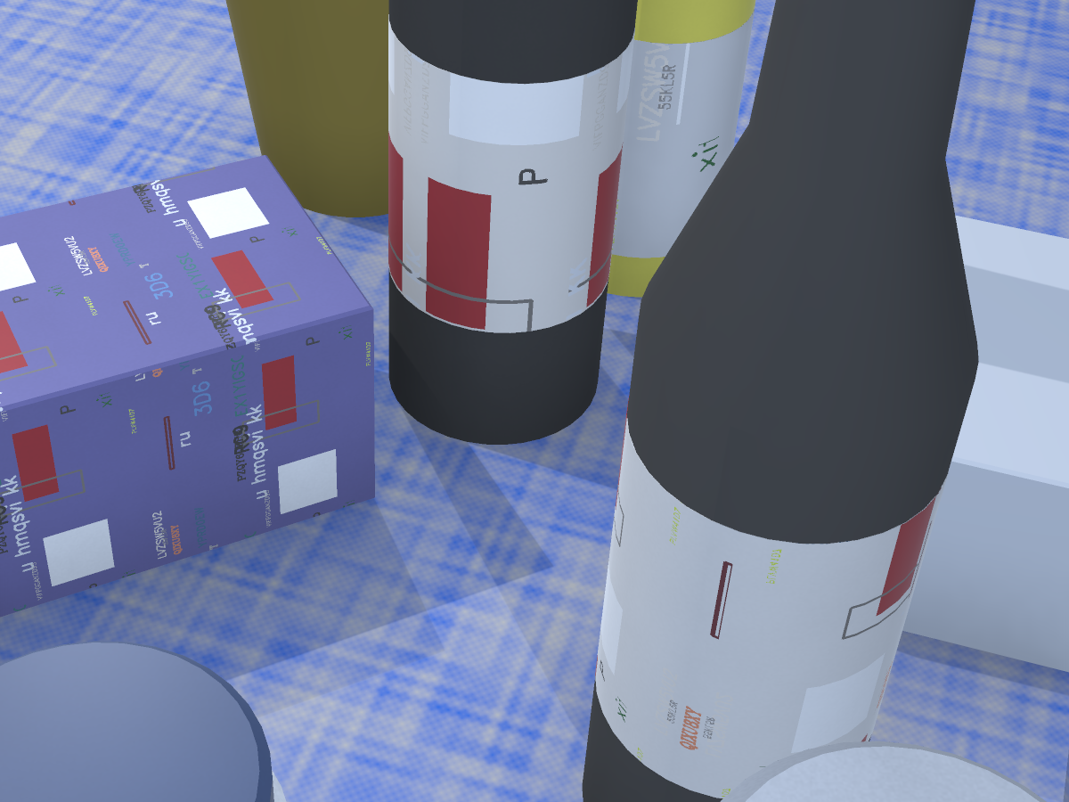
| the surface at (x=641, y=272) z-depth | 536 mm |
| depth reading for the surface at (x=272, y=274) | 436 mm |
| camera-to-surface at (x=734, y=74) distance | 503 mm |
